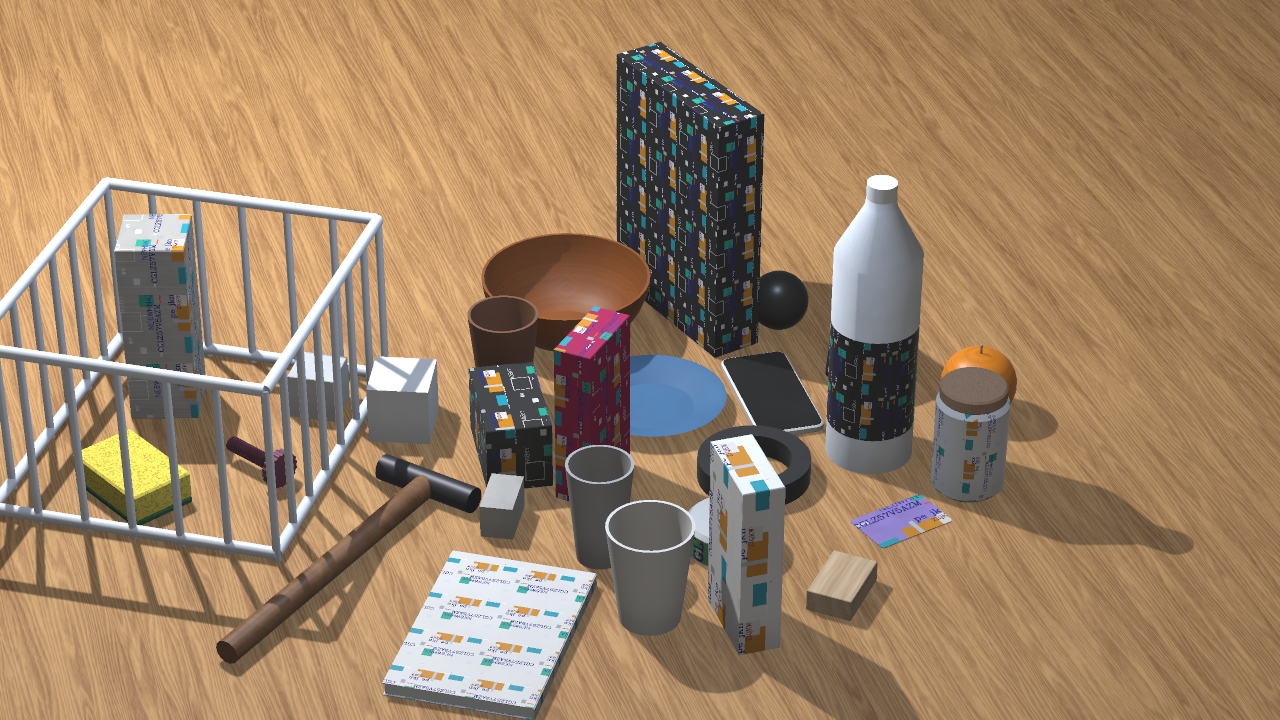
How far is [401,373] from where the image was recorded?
10.264ft

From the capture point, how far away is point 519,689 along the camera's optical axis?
9.108 feet

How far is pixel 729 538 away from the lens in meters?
2.81

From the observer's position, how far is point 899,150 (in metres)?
3.66

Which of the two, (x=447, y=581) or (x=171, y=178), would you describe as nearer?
(x=447, y=581)

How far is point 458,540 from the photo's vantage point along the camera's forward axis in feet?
9.82

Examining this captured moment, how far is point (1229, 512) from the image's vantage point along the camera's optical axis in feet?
9.96

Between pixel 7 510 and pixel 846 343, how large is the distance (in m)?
0.84

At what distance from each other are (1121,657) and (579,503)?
1.724 ft

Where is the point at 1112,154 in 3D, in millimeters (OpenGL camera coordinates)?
(561, 244, -3652)

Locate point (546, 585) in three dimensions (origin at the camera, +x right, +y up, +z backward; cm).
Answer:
(-8.8, -21.3, -290.8)

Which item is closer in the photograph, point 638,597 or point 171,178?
point 638,597

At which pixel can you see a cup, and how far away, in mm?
(650,563), 2808 mm

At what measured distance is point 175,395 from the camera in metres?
3.15

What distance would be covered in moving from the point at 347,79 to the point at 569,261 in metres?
0.58

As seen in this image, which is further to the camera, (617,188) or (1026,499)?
(617,188)

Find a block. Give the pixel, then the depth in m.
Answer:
(402, 400), 3.106 m

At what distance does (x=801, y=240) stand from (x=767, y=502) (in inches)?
30.45

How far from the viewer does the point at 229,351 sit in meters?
3.26
